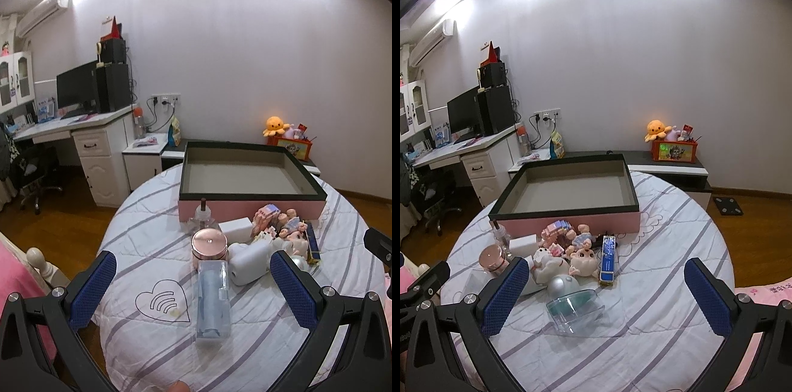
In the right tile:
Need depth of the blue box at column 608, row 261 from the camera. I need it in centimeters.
25.9 cm
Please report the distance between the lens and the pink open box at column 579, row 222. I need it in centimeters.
30.7 cm
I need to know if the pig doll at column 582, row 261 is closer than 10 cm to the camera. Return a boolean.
false
